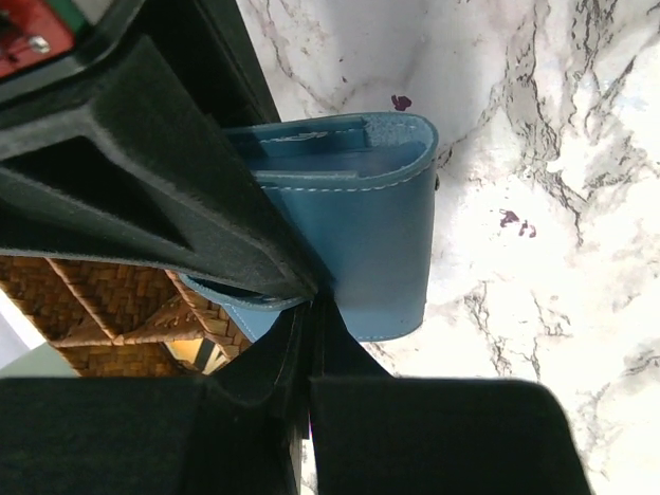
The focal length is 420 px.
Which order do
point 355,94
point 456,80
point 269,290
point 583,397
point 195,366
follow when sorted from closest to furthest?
point 269,290, point 456,80, point 355,94, point 583,397, point 195,366

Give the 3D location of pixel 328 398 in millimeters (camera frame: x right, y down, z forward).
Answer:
(0, 12, 33)

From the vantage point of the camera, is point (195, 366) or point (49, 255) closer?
point (49, 255)

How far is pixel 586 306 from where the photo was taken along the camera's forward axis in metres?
0.22

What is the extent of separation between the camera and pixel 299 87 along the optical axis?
214mm

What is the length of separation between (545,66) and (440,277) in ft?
0.40

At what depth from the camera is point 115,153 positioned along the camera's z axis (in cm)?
5.6

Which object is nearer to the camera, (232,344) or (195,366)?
(232,344)

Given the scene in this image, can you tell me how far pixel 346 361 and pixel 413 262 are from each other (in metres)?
0.04

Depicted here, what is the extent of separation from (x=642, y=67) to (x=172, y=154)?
17.9 cm

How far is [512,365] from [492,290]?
6.0cm

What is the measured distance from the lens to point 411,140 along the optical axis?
9.6cm

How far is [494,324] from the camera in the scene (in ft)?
0.81

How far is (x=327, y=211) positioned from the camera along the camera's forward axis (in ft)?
0.31

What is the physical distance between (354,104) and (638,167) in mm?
129

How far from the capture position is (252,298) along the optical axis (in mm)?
129

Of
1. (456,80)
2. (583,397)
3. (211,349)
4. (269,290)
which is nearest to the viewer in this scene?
(269,290)

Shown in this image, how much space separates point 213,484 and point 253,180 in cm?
6.2

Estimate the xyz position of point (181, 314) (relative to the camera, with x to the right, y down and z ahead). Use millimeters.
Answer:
(-97, 44, 269)

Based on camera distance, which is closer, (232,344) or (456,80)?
(456,80)

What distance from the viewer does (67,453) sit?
0.099 ft

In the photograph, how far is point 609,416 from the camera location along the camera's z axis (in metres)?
0.25

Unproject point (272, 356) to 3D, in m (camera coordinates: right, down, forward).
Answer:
(-0.013, 0.024, 0.090)
